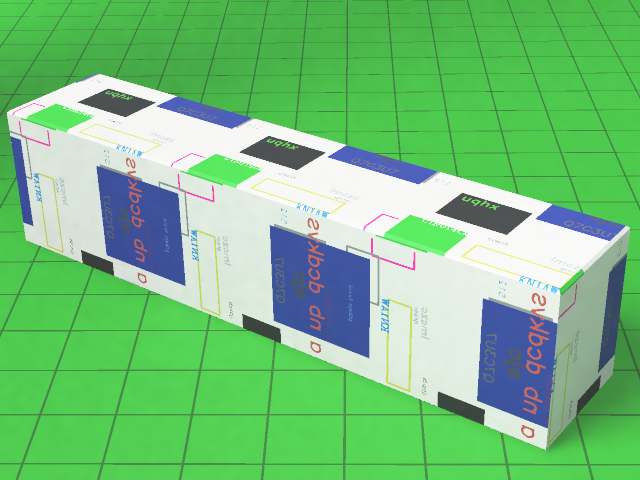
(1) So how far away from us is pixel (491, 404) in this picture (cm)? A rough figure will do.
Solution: ~31 cm
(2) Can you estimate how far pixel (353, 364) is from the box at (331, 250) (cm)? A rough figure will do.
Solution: ~3 cm
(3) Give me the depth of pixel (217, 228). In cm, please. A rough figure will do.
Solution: ~34 cm
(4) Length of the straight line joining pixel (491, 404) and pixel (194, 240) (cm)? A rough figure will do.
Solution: ~10 cm
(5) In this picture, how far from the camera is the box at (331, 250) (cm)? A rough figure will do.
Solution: ~32 cm
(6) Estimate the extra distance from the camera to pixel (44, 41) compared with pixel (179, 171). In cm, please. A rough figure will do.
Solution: ~23 cm
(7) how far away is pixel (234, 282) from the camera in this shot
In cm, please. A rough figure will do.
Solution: ~35 cm
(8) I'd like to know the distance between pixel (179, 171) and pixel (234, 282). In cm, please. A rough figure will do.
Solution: ~3 cm
